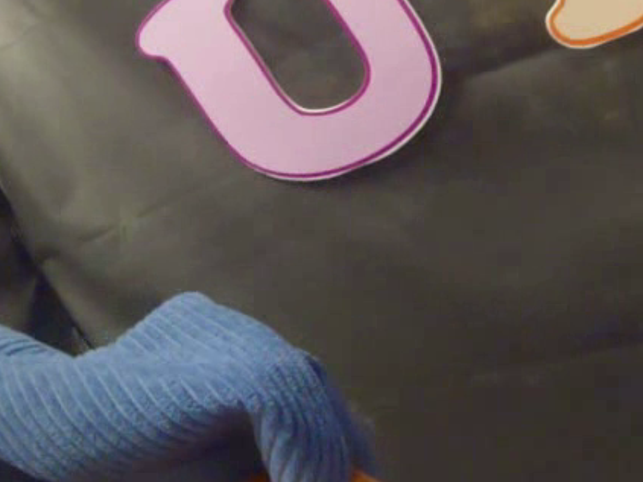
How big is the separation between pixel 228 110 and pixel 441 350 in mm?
366

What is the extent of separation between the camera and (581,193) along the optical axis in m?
0.398

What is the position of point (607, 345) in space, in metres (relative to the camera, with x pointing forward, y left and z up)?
(0.437, -0.301, -0.120)

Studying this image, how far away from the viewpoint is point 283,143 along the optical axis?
47.9 cm

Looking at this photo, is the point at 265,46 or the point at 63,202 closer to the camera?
the point at 265,46

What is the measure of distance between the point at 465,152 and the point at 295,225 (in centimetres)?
19.3

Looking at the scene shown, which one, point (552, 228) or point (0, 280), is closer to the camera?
point (552, 228)

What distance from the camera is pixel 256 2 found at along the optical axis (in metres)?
0.424

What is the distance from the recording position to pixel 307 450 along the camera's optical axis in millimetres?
105

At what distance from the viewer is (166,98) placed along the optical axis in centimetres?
49.9

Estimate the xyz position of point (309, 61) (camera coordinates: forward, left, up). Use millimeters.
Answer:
(439, 11, 195)

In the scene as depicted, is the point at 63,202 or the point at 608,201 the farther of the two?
the point at 63,202

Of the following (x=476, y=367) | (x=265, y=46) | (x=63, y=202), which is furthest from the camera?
(x=63, y=202)

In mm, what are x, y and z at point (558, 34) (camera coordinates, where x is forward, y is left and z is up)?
(344, -201, 201)

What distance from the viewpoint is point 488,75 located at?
38.6cm

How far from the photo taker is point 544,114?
0.383 m

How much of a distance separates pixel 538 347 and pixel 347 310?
0.213 metres

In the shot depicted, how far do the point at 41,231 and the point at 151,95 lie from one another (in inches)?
11.86

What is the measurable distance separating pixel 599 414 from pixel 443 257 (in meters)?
0.288

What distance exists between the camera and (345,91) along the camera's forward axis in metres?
0.441

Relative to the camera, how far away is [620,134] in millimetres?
363

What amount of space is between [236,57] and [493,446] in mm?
580

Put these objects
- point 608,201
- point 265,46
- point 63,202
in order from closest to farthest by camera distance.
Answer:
point 608,201 < point 265,46 < point 63,202
